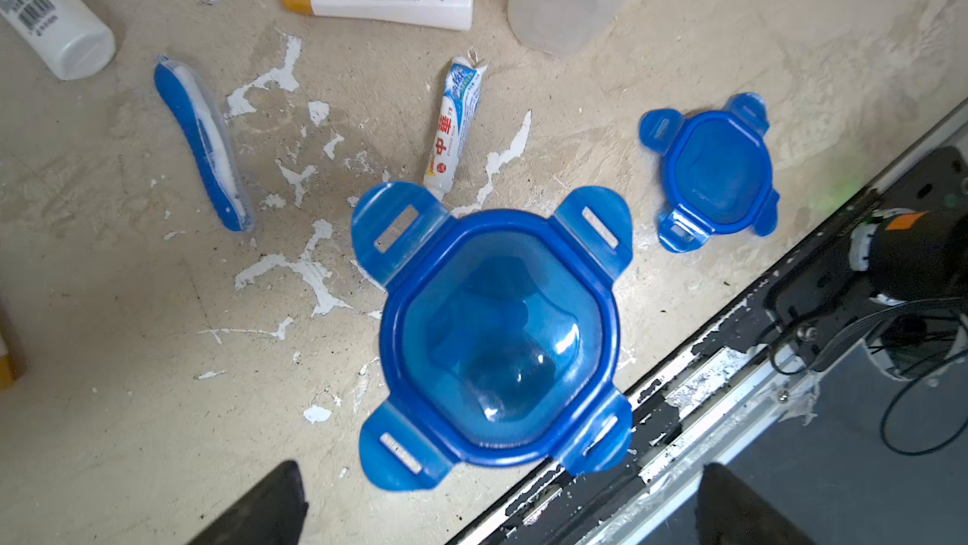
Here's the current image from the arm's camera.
<question>Which direction and how far sideways to align the fingertips with the lid at x=723, y=197?</question>
<answer>right: 17 cm</answer>
<question>Looking at the image, does the toothpaste tube at x=462, y=85 sit to the right of the end effector?</question>
<answer>no</answer>
<question>The toothpaste tube at x=462, y=85 — depth?</question>
<answer>27 cm</answer>
<question>Which vertical adjustment, up or down in the camera picture, aims the jaws straight at the toothpaste tube at x=462, y=85?</question>
<answer>up</answer>
<question>Please estimate how far the lid at x=723, y=197 lies ahead of the gripper tips along its pointing axis.</question>
<answer>22 cm</answer>
